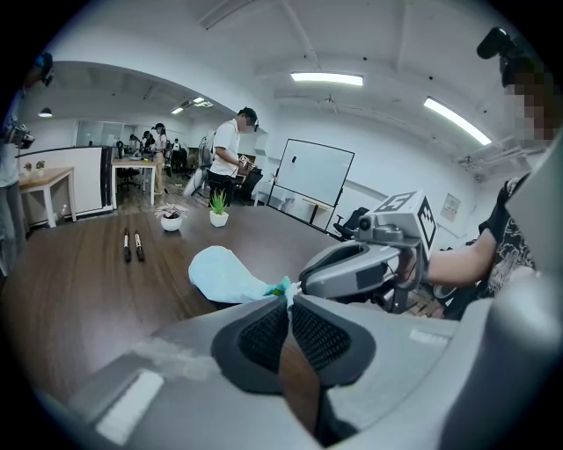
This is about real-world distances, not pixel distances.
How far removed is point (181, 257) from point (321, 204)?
112.57 inches

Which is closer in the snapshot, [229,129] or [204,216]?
[204,216]

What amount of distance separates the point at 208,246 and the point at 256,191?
317.0cm

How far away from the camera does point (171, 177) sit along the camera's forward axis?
12.068 feet

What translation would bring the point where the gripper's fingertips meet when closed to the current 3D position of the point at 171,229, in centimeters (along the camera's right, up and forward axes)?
(-34.0, 5.1, 20.7)

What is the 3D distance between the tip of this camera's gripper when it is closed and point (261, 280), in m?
0.204

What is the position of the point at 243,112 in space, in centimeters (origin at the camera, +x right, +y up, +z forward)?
(-48.0, 131.6, 116.6)

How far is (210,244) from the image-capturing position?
0.344 metres

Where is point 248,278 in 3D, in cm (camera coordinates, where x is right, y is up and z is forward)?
(-7.0, -9.3, 23.6)

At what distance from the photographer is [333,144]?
2.643 metres

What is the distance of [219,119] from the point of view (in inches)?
135.85

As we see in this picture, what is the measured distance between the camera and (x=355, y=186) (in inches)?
105.95

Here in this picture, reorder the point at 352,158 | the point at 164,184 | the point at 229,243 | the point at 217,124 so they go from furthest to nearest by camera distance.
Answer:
the point at 217,124 > the point at 164,184 > the point at 352,158 > the point at 229,243

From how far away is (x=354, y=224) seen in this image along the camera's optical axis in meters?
2.675

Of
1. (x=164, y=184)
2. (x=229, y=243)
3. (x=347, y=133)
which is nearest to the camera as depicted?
(x=229, y=243)

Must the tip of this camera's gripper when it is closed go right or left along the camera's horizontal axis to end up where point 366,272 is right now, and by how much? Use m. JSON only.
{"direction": "right", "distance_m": 0.058}

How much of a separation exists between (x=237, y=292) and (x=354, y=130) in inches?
140.65

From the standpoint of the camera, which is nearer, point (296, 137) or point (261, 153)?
point (296, 137)

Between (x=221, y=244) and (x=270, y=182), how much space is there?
9.668 feet

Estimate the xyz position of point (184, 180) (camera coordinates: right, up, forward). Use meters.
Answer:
(-3.571, 1.704, 3.846)

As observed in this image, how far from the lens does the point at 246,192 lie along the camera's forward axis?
3.306m

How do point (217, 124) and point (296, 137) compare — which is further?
point (217, 124)

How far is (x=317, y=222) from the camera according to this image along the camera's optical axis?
3.253m

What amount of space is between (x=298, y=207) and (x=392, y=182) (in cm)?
229.0

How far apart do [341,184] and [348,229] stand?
107.6 centimetres

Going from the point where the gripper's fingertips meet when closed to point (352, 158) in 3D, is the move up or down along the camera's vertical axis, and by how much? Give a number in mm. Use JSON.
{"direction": "up", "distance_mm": 1083}

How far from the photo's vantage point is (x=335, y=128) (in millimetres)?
2535
